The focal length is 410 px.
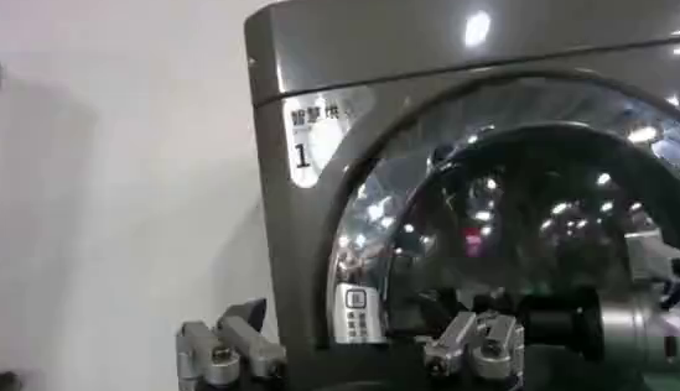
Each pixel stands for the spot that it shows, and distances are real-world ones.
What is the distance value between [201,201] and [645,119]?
1094 mm

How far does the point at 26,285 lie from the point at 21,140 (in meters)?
0.471

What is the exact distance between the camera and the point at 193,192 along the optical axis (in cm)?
125.4

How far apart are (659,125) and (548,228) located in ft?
0.586

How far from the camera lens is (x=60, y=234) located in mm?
1253

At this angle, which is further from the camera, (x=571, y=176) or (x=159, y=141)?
(x=159, y=141)

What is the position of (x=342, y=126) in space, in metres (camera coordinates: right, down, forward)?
(0.003, -0.090, 0.543)

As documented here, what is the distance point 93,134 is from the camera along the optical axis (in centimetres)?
129.7

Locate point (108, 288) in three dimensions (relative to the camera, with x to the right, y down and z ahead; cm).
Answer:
(-71.4, 28.8, 122.1)

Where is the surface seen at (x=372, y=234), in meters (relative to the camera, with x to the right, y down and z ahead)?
(0.041, 0.051, 0.534)

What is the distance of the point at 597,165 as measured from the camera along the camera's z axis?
0.549 metres

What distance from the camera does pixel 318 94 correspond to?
547 millimetres

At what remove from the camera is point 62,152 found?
1292mm

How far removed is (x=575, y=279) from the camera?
54.6cm

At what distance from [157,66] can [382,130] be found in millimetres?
1065

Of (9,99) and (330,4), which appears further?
(9,99)

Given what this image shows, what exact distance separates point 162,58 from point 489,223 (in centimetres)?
118.8

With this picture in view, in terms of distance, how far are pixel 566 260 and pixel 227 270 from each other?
933mm

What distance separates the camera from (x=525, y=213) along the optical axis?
1.878 ft

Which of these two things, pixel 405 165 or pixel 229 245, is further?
pixel 229 245

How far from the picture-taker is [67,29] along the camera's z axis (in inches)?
53.38
